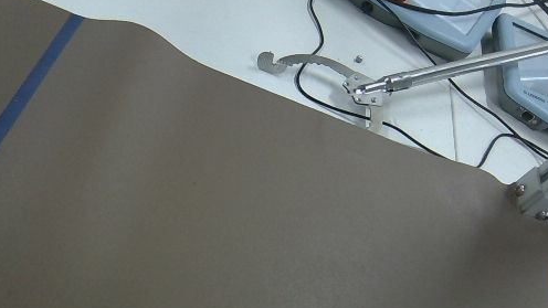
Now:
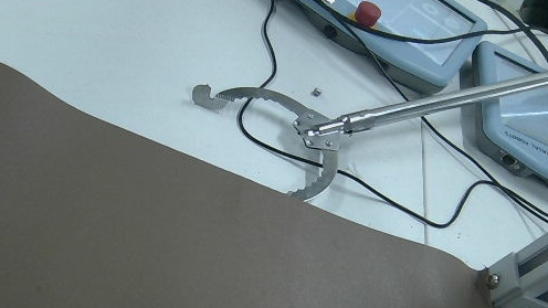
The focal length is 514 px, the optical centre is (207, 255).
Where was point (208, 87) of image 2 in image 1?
[271, 54]
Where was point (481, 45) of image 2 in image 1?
[500, 17]
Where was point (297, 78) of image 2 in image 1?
[341, 48]
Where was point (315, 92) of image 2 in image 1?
[357, 59]
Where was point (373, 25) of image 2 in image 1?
[406, 0]
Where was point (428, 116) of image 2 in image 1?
[455, 78]
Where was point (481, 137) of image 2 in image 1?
[502, 96]
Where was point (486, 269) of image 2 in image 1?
[514, 183]
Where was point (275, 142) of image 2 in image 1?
[328, 100]
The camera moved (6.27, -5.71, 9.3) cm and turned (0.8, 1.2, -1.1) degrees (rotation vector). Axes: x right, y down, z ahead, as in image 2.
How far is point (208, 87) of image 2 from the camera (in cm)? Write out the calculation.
Same point in image 1: (271, 54)
Lens distortion: small
With the camera's turn undone = (271, 54) rotated by (-0.8, -1.2, 1.1) degrees = (264, 64)
Parallax in x = 264 - 208 = 56 px
Pixels from centre = 264 - 207 = 57 px
Depth = (focal length * move right - pixels from centre * move ahead) / parallax = (514 * 6.27 - 57 * 9.3) / 56 = (3222.78 - 530.1) / 56 = 2692.68 / 56 = 48.1 cm
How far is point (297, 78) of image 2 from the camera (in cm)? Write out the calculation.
Same point in image 1: (341, 48)
Lens distortion: small
With the camera's turn undone = (341, 48) rotated by (-0.8, -1.2, 1.1) degrees = (333, 60)
Parallax in x = 333 - 297 = 36 px
Pixels from centre = 333 - 207 = 126 px
Depth = (focal length * move right - pixels from centre * move ahead) / parallax = (514 * 6.27 - 126 * 9.3) / 36 = (3222.78 - 1171.8) / 36 = 2050.98 / 36 = 57.0 cm
